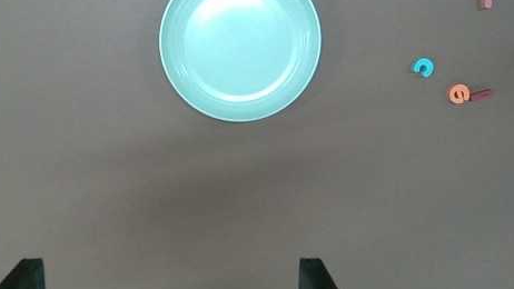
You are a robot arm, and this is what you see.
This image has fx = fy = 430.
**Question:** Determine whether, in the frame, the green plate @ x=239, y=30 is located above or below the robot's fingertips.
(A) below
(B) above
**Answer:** (B) above

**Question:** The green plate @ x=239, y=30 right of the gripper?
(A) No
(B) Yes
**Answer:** (B) Yes

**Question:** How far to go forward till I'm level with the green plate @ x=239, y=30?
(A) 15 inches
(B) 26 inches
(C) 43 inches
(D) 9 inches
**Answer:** (A) 15 inches

